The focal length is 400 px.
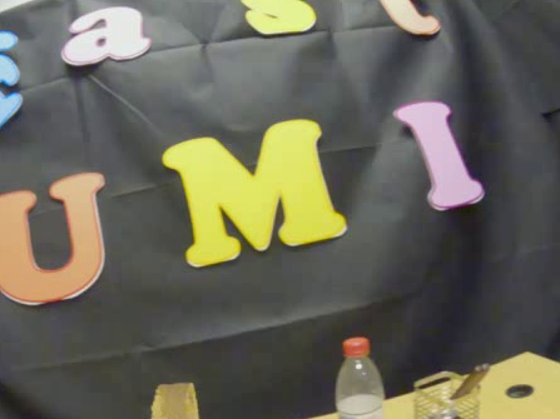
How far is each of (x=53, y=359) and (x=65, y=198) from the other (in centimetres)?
42.9

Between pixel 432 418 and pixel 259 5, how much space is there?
1.175m

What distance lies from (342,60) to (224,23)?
32.9 centimetres

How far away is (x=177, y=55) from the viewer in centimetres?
95.1

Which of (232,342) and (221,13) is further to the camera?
(221,13)

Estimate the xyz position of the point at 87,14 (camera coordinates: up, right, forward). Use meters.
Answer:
(0.677, -0.492, 0.932)

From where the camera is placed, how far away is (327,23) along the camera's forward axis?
104.1 cm

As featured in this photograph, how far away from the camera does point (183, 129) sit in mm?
915

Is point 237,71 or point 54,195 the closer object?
point 54,195

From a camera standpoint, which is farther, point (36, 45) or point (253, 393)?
point (36, 45)

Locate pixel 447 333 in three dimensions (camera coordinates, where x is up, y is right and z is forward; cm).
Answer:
(-32.9, 44.0, 91.5)

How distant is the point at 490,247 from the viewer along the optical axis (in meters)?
0.960

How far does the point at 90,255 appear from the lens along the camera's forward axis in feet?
2.665

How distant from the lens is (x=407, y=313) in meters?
0.903

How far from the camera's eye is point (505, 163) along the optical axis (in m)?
0.987

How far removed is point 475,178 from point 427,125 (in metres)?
0.196

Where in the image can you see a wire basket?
(446, 410)

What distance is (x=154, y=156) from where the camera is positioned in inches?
35.09
